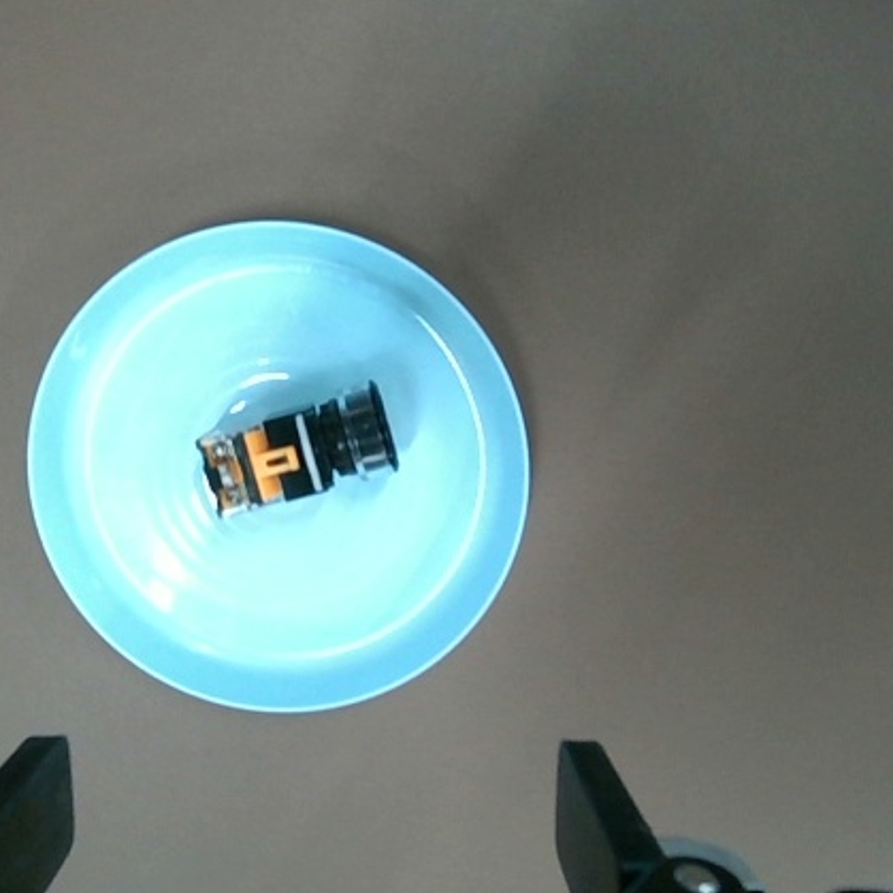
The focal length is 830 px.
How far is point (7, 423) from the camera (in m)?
0.322
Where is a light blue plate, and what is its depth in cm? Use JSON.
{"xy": [318, 602], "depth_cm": 32.8}
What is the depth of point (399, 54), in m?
0.290
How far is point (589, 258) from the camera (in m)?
0.304
